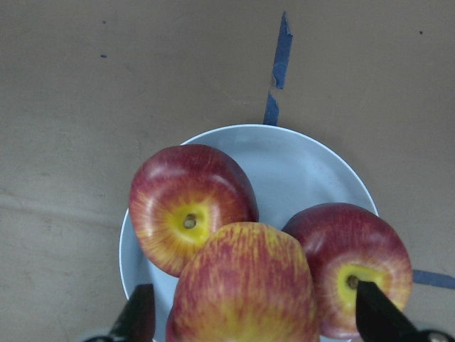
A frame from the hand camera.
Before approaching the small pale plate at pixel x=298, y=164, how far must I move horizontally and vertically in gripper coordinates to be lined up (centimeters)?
right: 3.6, up: 5.5
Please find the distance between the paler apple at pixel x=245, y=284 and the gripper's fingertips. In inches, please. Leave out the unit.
1.7
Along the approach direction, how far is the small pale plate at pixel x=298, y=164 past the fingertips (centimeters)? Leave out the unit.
7.7
